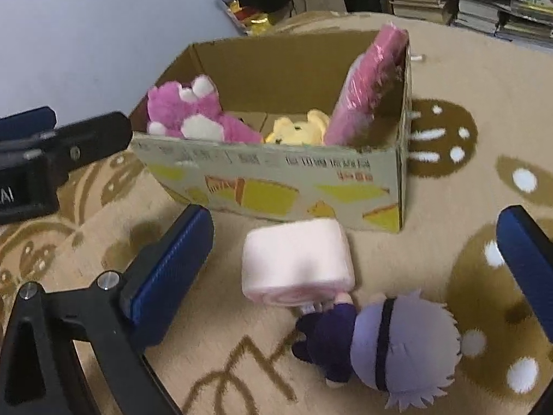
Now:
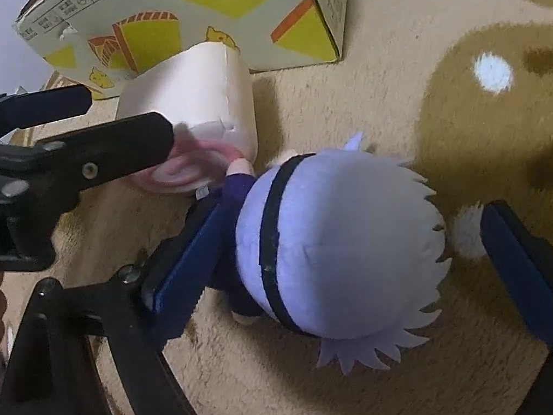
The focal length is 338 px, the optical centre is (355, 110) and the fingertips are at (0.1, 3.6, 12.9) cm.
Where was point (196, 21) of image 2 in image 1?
[313, 196]
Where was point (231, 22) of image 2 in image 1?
[339, 203]
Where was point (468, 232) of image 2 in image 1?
[469, 343]
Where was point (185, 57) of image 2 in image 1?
[312, 227]
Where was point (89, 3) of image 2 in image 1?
[226, 160]
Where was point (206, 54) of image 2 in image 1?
[329, 230]
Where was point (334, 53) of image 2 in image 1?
[399, 228]
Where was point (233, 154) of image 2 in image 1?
[339, 291]
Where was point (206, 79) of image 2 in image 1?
[331, 249]
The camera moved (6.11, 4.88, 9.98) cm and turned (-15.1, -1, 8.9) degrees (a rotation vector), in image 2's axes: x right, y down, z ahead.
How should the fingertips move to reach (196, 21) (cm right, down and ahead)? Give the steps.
Match in image 1: (313, 196)
Lens distortion: too large to triangulate
Estimated depth ≈ 15.7 cm
Right of the camera ≈ -8.2 cm
Down from the camera ≈ -4.6 cm
Offset = (right, down, depth) - fingertips = (-8.2, -4.6, 15.7) - (0.1, 3.6, 12.9) = (-8.3, -8.2, 2.8) cm
Between the fingers? no
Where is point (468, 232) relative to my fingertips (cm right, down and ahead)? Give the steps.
Match in image 1: (469, 343)
Lens distortion: too large to triangulate
Estimated depth ≈ 11.8 cm
Right of the camera ≈ 4.3 cm
Down from the camera ≈ 4.7 cm
Offset = (right, down, depth) - fingertips = (4.3, 4.7, 11.8) - (0.1, 3.6, 12.9) = (4.2, 1.1, -1.1) cm
Between the fingers? maybe
